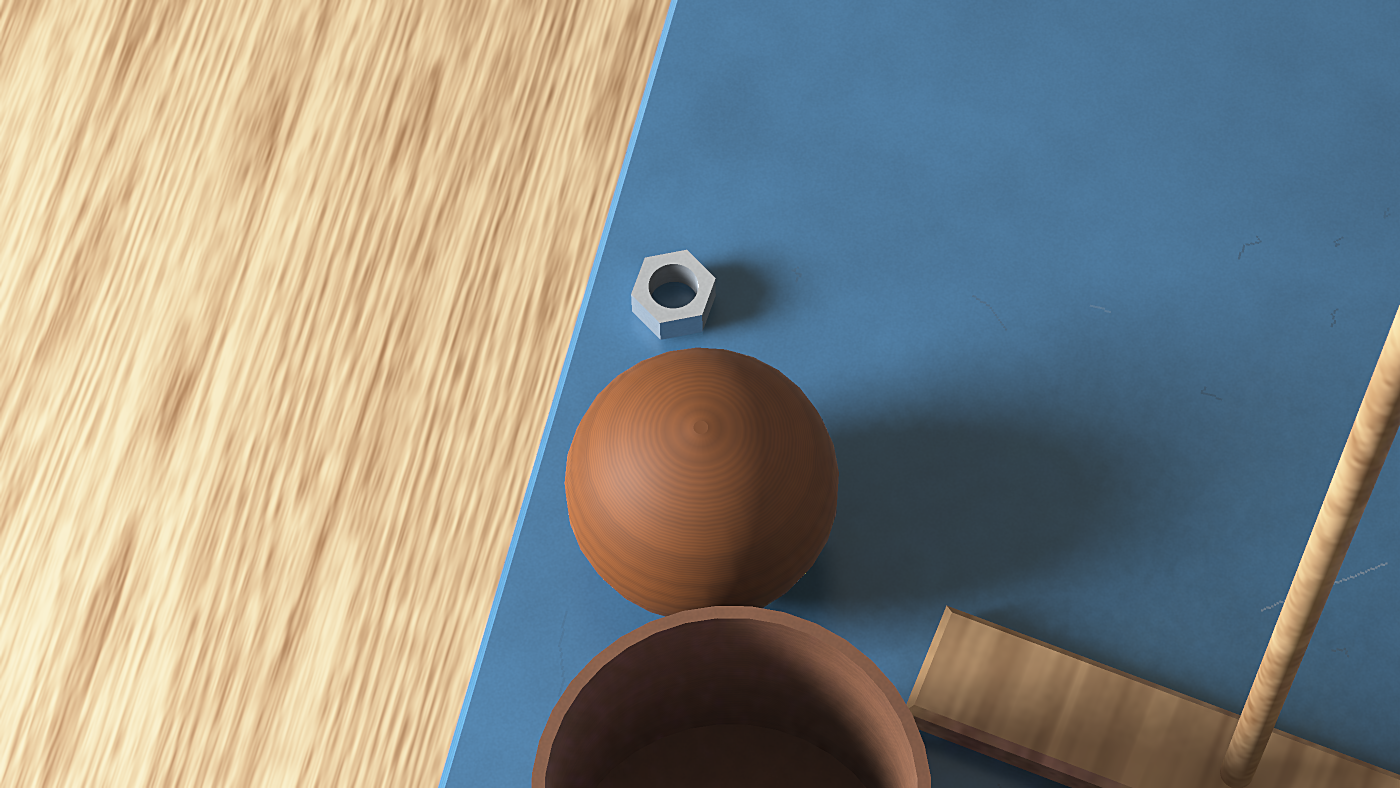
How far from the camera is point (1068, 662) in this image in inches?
33.70

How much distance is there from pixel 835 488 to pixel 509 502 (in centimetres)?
93.3

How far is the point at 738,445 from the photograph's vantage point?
2.698ft

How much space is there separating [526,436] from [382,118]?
0.664 ft

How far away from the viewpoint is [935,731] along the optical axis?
856 mm

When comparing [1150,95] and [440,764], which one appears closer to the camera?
[1150,95]

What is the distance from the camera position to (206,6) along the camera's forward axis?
1894 mm

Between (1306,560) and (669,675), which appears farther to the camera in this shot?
(669,675)

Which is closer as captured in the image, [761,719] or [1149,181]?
[761,719]

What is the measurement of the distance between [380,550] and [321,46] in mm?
296

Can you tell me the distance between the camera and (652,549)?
82.6cm

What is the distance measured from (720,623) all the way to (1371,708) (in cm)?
17.6

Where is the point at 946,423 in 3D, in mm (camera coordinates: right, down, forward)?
(63, 8, 896)

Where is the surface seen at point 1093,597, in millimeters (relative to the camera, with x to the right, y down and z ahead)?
(98, 51, 876)

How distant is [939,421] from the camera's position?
89.7 centimetres

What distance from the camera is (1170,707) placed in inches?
33.49

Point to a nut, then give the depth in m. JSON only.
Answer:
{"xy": [673, 272], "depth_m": 0.909}

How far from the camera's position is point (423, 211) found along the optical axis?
6.035 ft
